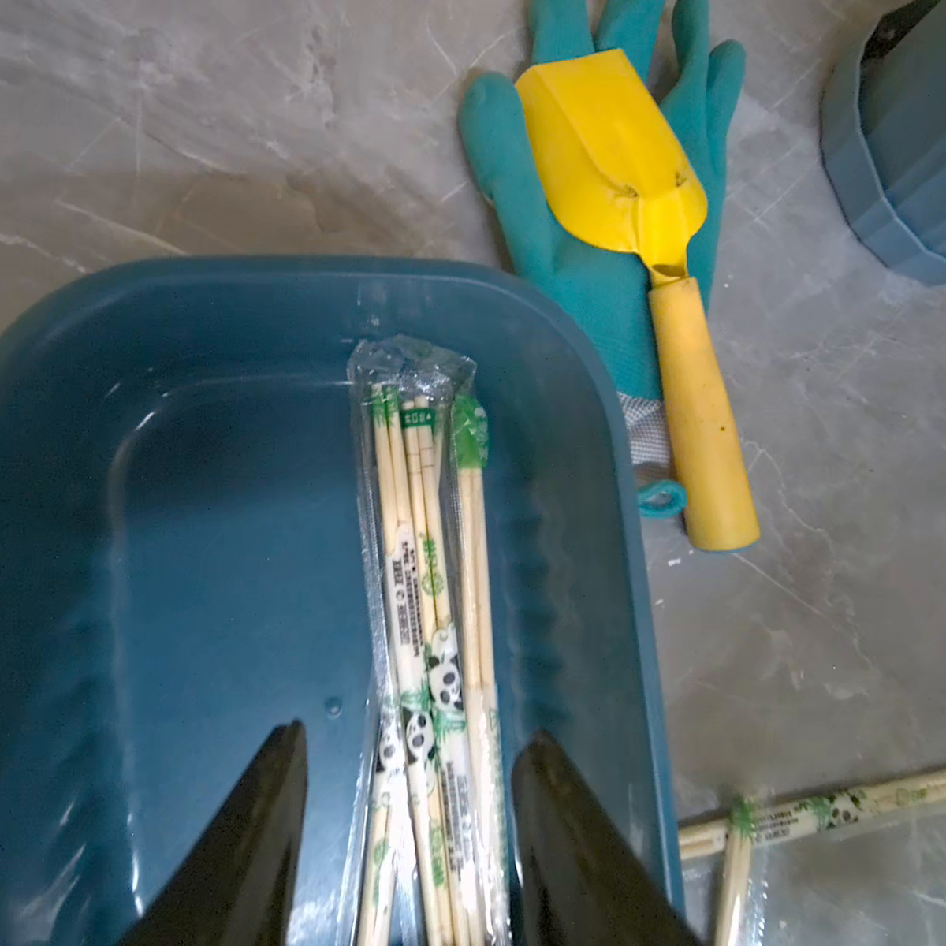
[request] Can you confirm the box @ (x=34, y=574) lies to the right of the end effector? Return a boolean.
[reply] false
[request] How far apart sideways are the gripper tips and the chopsticks @ (x=428, y=533), and in what direction? Spell it out.
[reply] right one centimetre
[request] Please estimate how far the box @ (x=34, y=574) lies ahead of the gripper tips along its pointing axis. Spell it out.
[reply] five centimetres
